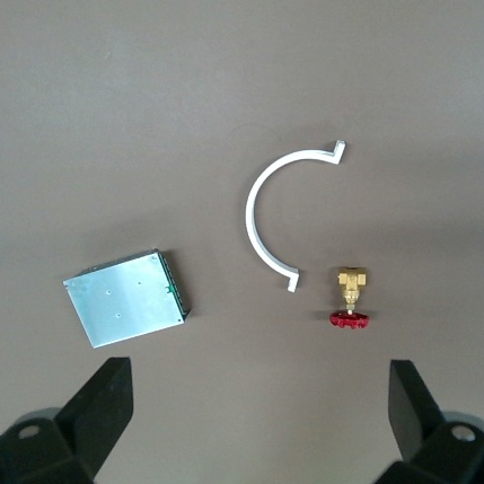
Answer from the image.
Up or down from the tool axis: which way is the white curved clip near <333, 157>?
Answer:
up
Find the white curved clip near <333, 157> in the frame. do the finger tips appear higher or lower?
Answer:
lower
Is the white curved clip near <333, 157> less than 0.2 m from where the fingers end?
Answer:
no
